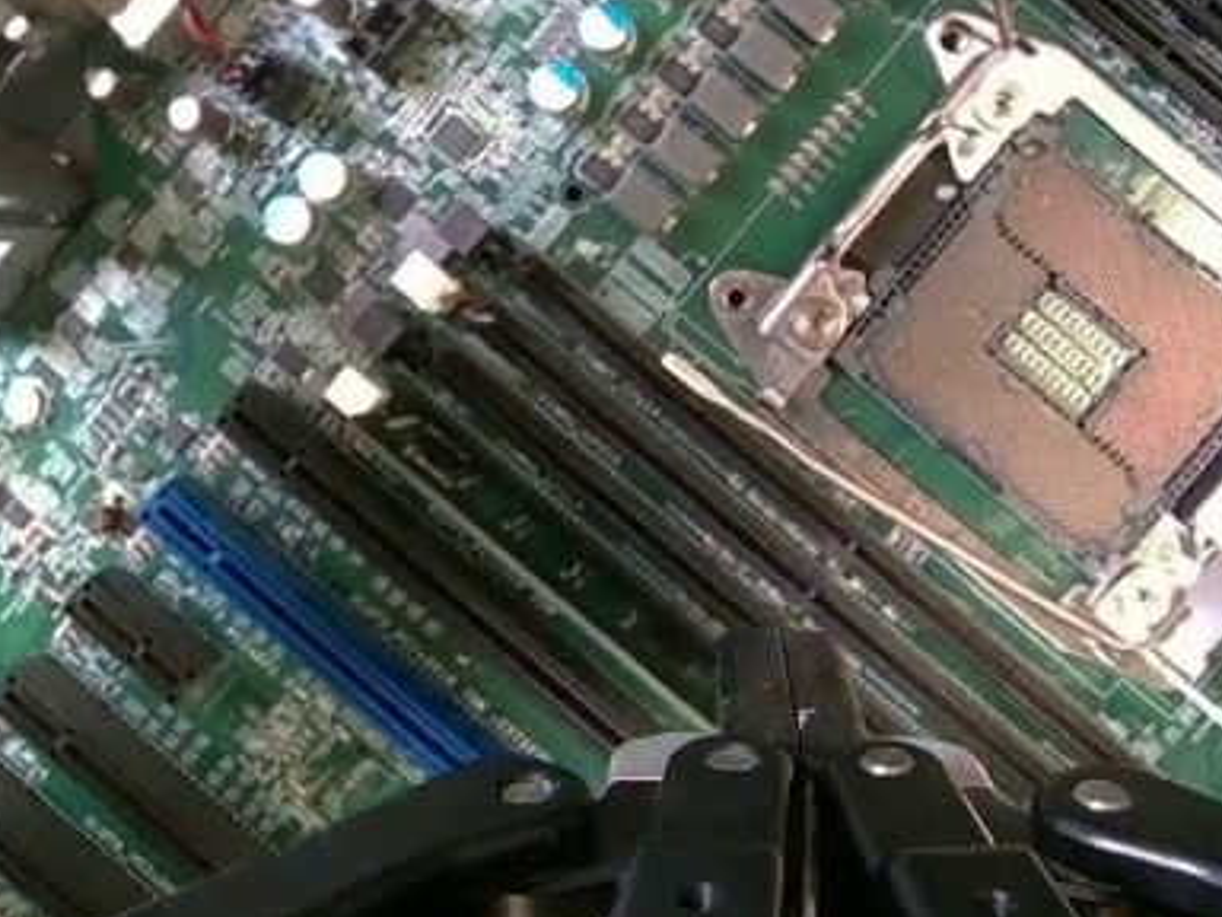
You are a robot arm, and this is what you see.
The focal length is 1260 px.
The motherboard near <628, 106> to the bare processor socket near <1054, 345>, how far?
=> The 3D distance between the motherboard near <628, 106> and the bare processor socket near <1054, 345> comes to 81 millimetres.
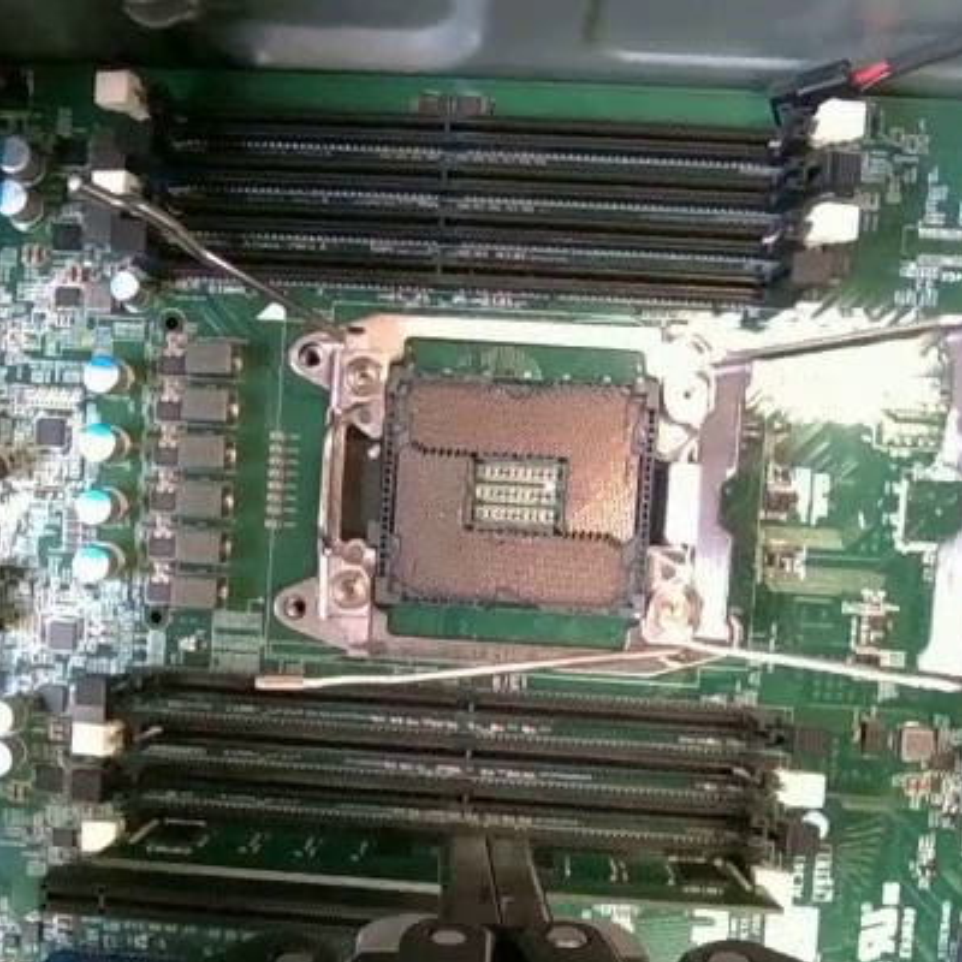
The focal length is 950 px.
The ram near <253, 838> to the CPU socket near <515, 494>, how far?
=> The 3D distance between the ram near <253, 838> and the CPU socket near <515, 494> comes to 93 millimetres.
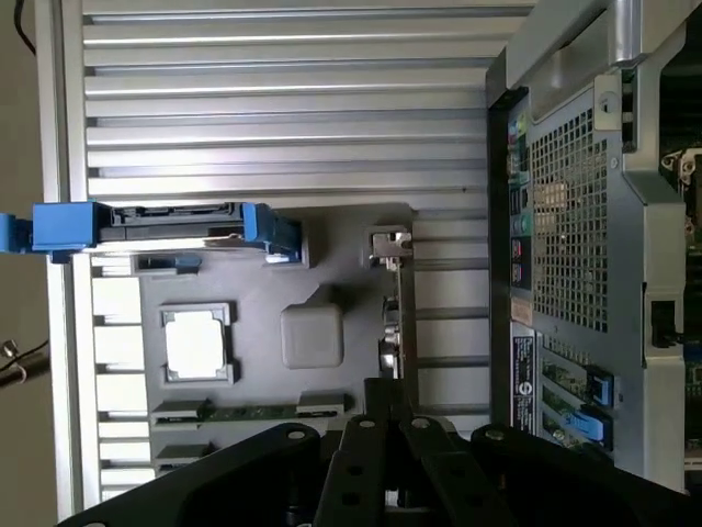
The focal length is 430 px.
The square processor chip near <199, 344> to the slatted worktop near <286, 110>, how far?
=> The 3D distance between the square processor chip near <199, 344> and the slatted worktop near <286, 110> comes to 196 millimetres.
